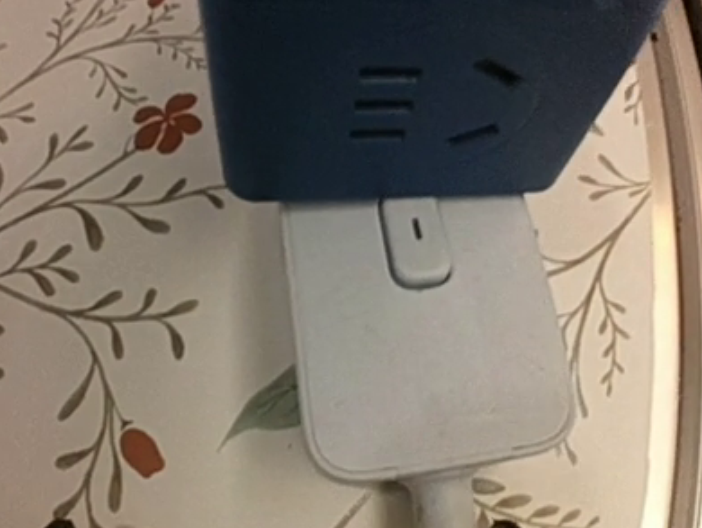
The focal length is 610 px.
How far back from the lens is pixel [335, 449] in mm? 87 mm
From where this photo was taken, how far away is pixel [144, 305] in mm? 123 mm
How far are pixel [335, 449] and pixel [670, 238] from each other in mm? 106 mm
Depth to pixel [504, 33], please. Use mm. 70 mm
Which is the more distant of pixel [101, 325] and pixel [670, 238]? pixel [670, 238]
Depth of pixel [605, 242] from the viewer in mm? 134 mm
